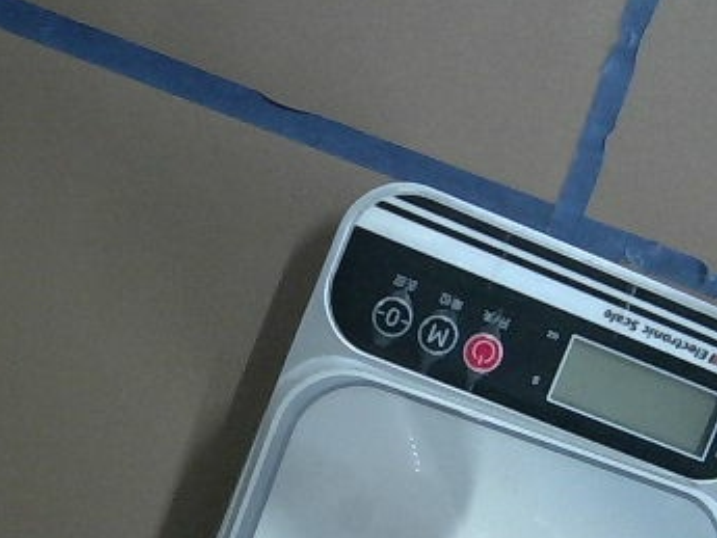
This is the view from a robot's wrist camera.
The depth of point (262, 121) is 29.3 cm.
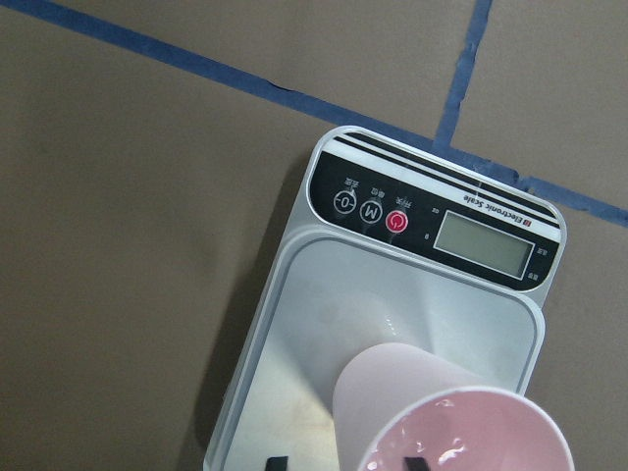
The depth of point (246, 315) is 25.1 cm.
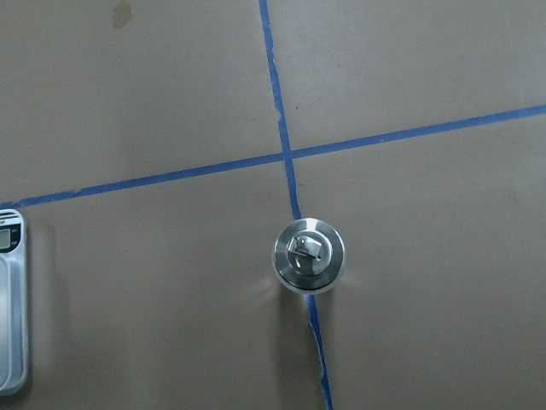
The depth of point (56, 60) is 51.8 cm.
